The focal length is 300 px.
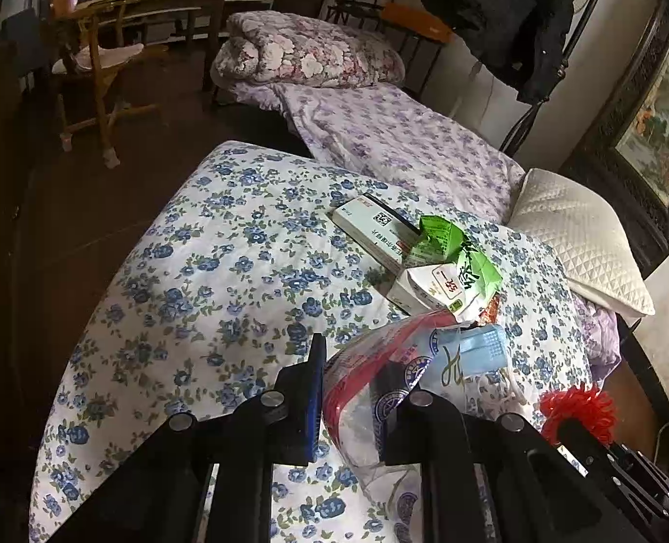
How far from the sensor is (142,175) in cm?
94.9

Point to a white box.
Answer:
(372,228)

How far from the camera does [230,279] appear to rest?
0.703ft

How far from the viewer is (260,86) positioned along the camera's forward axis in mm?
912

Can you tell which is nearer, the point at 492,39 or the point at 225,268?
the point at 225,268

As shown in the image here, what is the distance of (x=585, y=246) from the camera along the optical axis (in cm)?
45.5

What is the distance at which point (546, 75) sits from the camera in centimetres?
69.9

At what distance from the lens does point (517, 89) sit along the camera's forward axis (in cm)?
78.7

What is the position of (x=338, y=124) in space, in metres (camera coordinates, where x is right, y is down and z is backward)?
(0.008, -0.410, -0.766)

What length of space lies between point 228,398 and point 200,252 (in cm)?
11.6

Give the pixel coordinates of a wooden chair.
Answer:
(95, 82)

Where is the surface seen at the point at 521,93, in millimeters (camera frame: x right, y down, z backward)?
(660, -637, -770)

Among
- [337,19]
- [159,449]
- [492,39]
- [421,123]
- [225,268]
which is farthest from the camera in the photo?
[337,19]

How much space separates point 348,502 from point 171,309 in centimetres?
17.1

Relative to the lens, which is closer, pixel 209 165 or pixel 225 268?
pixel 225 268

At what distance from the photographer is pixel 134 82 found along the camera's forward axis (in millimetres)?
1404

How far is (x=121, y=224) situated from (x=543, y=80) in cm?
156.6

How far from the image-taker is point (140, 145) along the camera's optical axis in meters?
1.041

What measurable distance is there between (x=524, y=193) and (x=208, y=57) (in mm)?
1785
